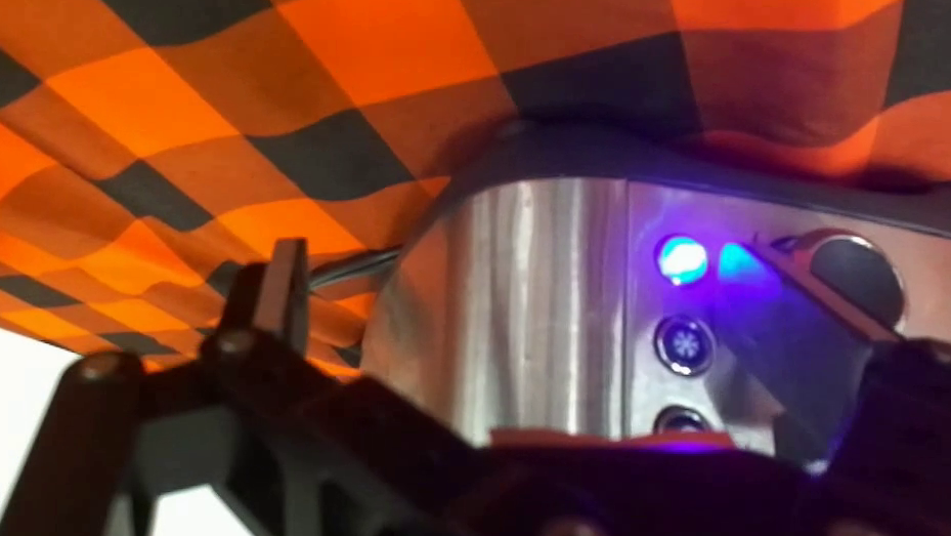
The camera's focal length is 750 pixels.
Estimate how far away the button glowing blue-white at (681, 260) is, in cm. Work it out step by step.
Actual span ≈ 1.1 cm
Opposite edges: (658, 265), (707, 255)
Span in the image = √((707 − 658)² + (265 − 255)²) = 50 px
Distance from the camera = focal length × actual span ÷ span in the image = 750 × 1.1 ÷ 50 = 16.5 cm
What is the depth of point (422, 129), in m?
0.20
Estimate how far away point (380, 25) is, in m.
0.17
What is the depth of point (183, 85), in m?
0.20
